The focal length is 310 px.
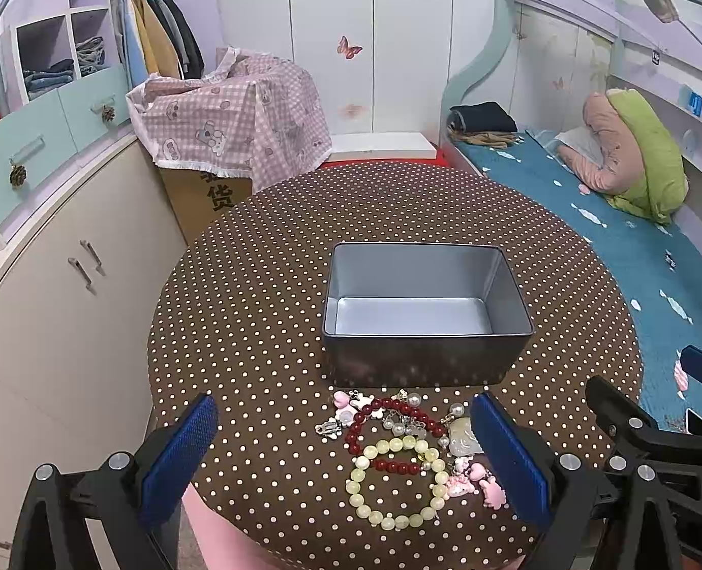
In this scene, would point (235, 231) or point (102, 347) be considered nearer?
point (235, 231)

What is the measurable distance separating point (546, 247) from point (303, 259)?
1.014 feet

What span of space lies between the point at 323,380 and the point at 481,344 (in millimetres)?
126

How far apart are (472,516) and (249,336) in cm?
24.0

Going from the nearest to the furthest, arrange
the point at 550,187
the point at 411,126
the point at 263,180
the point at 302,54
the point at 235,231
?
the point at 235,231, the point at 263,180, the point at 550,187, the point at 302,54, the point at 411,126

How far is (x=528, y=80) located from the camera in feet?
4.28

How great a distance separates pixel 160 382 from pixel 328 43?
5.403 feet

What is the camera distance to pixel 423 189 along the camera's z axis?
45.8cm

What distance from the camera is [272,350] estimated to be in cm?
26.5

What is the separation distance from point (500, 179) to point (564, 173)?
47.9cm

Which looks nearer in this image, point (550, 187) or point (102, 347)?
point (102, 347)

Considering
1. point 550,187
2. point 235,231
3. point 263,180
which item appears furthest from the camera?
point 550,187

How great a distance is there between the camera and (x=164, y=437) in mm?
72

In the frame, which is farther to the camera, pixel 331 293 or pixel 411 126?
pixel 411 126

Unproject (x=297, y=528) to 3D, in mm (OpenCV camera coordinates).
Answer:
(-36, 160, 160)

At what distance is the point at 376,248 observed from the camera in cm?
25.8

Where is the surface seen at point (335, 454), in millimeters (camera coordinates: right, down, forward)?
(-11, 120, 200)

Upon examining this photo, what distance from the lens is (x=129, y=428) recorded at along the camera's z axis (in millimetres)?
705

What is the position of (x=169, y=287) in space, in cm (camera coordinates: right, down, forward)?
(-21.6, 0.0, 33.0)

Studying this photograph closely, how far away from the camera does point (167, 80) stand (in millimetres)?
800

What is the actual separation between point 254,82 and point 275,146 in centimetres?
22.1

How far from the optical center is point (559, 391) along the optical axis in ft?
0.71

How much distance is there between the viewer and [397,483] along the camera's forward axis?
0.18 metres
